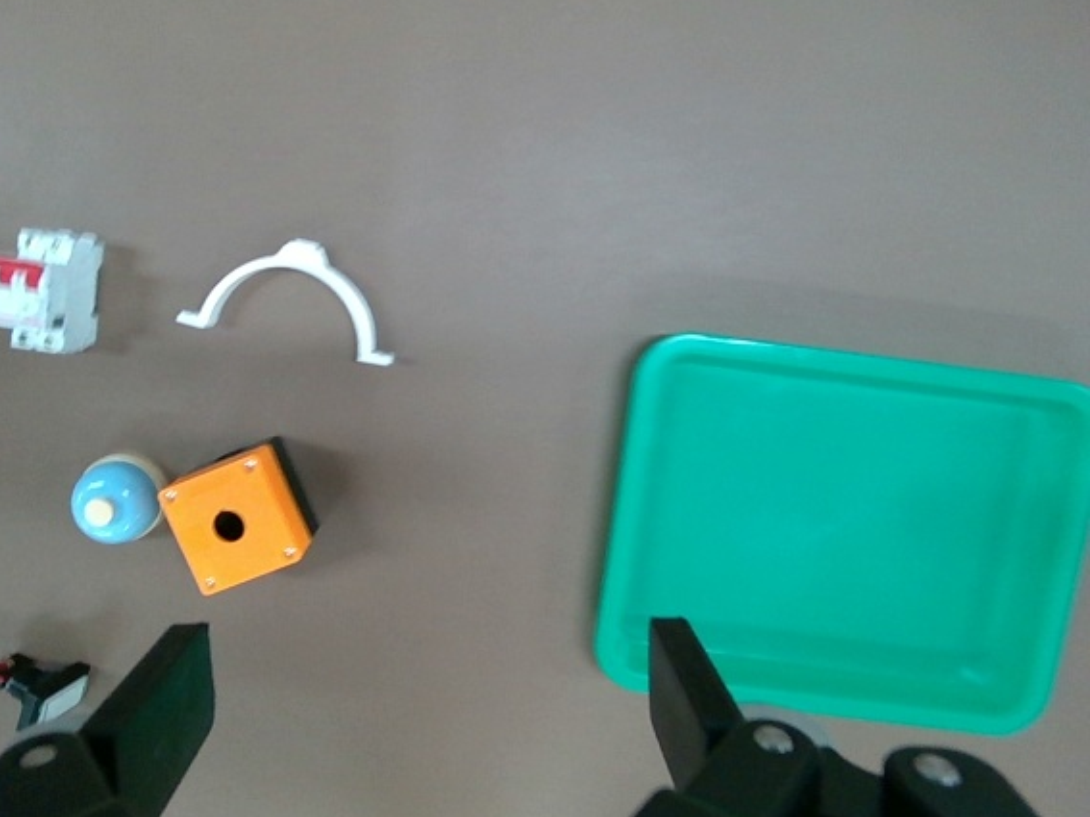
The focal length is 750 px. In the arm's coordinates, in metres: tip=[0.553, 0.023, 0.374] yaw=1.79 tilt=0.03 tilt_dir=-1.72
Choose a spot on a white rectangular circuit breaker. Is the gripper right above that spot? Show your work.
White rectangular circuit breaker: at (45, 287)
Where the gripper would land: (475, 390)
Offset right in the picture ≈ -0.271 m
Offset up in the picture ≈ 0.077 m
Picture right, in the arm's axes = (cos(yaw), sin(yaw)) = (cos(1.79), sin(1.79)) = (-0.217, 0.976)
Picture up, in the arm's axes = (-sin(yaw), cos(yaw)) = (-0.976, -0.217)
Move = offset right · picture right + offset up · picture up = -0.271 · (-0.217, 0.976) + 0.077 · (-0.976, -0.217) = (-0.016, -0.281) m
Goal = tip + move = (0.553, 0.023) + (-0.016, -0.281) = (0.537, -0.258) m
Length of the move = √((-0.016)² + (-0.281)²) = 0.281 m
Lined up (within 0.02 m)? 0.281 ≥ 0.02, so no
